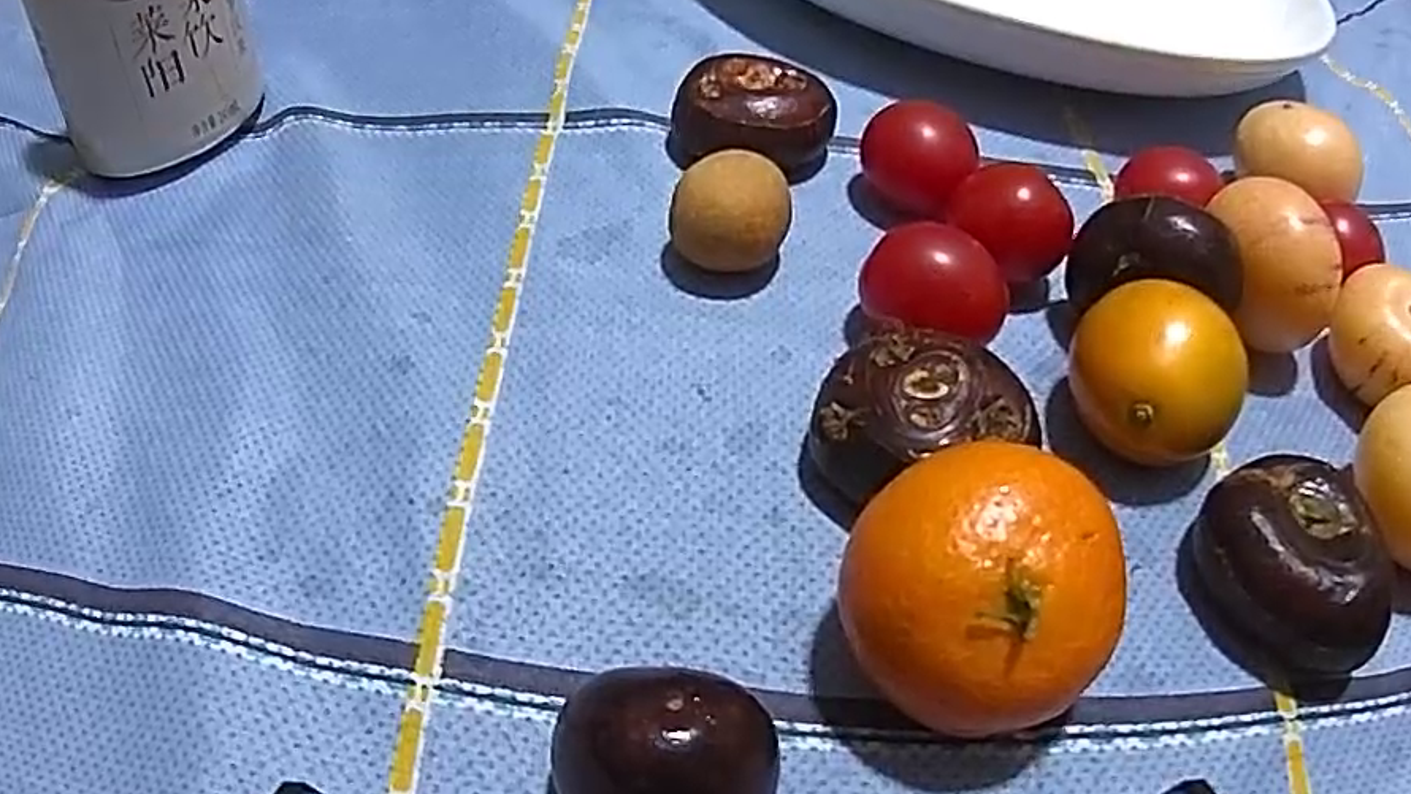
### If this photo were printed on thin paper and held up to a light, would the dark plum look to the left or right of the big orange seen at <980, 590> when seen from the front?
left

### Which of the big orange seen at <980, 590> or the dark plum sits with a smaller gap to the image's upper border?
the big orange

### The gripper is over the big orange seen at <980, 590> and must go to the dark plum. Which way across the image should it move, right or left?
left

